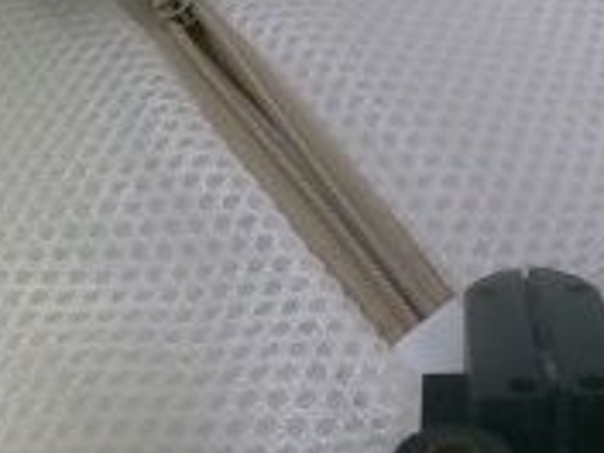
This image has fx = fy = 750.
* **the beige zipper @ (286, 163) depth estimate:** 13.3 cm
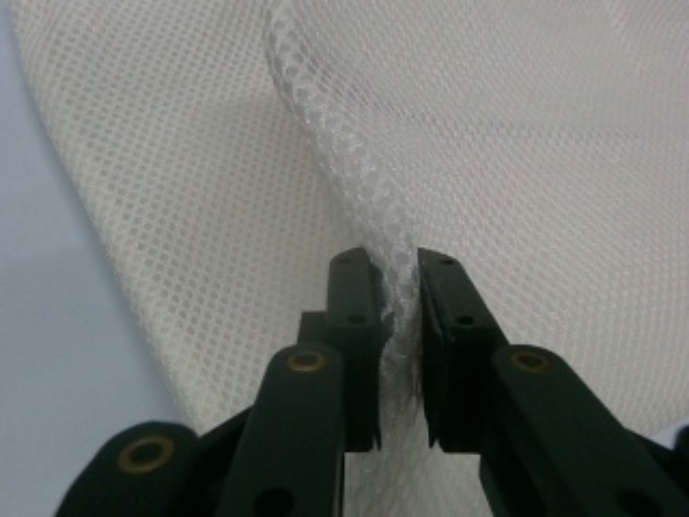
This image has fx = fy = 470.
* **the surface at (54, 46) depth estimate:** 16.8 cm
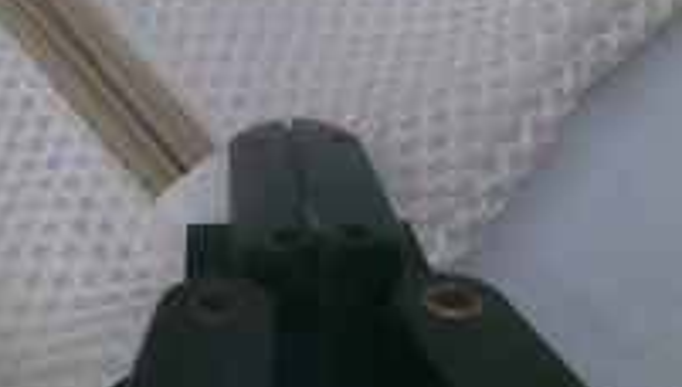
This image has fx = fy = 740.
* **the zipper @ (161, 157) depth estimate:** 10.5 cm
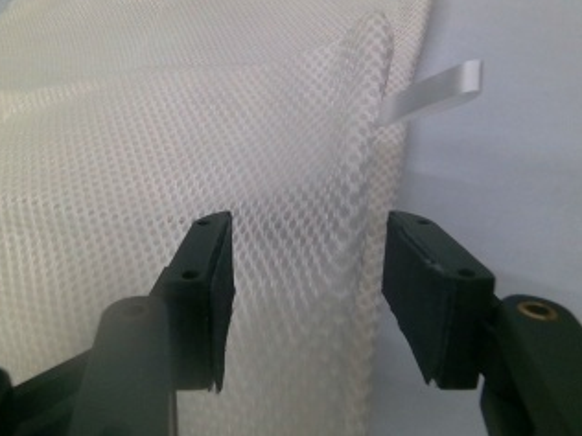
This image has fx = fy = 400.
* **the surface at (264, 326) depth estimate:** 12.4 cm
